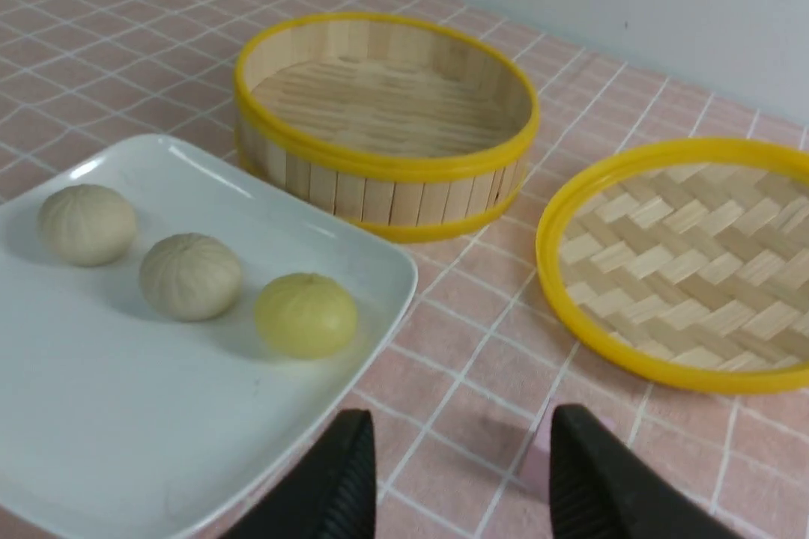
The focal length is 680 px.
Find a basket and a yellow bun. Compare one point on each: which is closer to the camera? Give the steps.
Basket: at (387, 120), depth: about 52.8 cm
Yellow bun: at (304, 309), depth: about 35.0 cm
Compare the depths: 35.0 < 52.8
Answer: yellow bun
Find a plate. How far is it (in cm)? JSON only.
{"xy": [124, 414], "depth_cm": 33.4}
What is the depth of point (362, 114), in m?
0.529
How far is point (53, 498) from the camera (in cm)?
29.7
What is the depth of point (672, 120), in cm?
66.0
